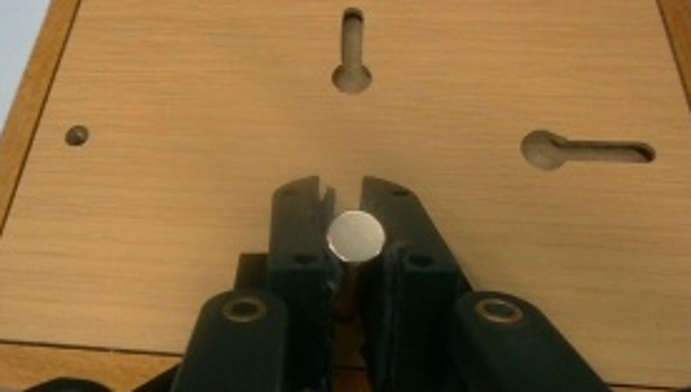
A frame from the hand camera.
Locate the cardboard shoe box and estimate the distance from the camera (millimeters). no cardboard shoe box in this image
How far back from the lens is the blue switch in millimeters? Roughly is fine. not in this picture
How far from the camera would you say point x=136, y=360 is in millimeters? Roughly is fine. around 93 mm
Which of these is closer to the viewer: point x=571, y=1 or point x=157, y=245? point x=157, y=245
